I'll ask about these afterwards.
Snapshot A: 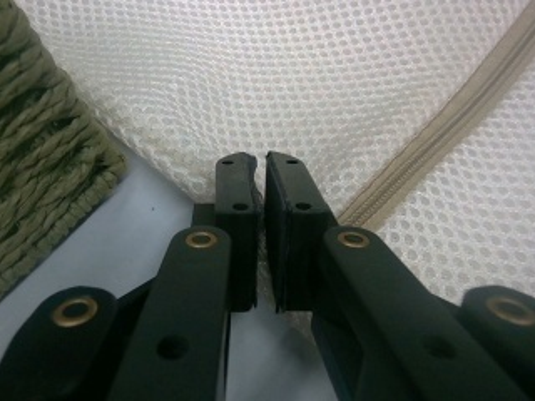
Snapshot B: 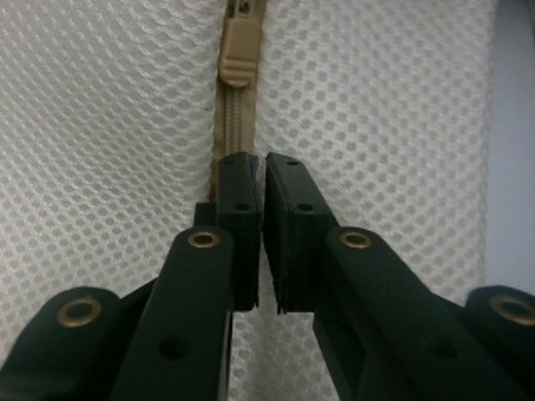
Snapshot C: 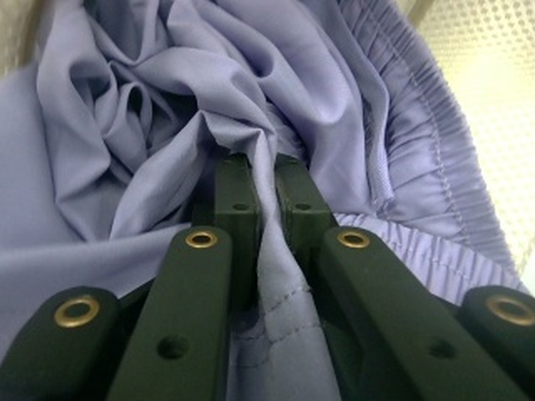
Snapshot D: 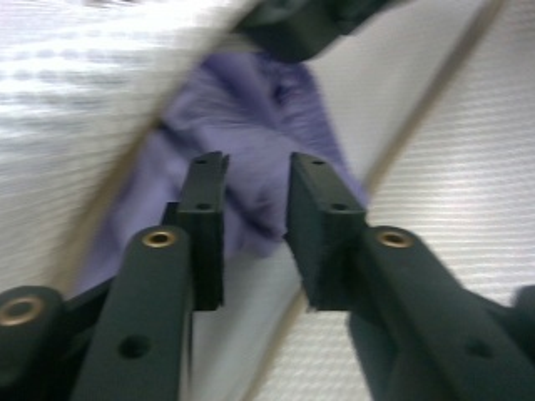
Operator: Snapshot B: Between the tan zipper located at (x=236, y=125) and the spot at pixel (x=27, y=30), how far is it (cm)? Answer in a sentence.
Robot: They're about 9 cm apart.
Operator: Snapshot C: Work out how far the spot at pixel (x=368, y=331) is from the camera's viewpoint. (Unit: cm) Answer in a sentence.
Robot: The camera is 6 cm from the spot at pixel (x=368, y=331).
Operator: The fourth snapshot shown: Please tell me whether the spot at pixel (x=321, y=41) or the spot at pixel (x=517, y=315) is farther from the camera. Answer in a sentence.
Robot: The spot at pixel (x=321, y=41) is deeper.
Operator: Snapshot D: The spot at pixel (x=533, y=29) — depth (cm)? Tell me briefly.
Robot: Looks like 24 cm.
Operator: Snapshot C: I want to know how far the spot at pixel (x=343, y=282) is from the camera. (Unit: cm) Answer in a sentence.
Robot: Its depth is about 6 cm.
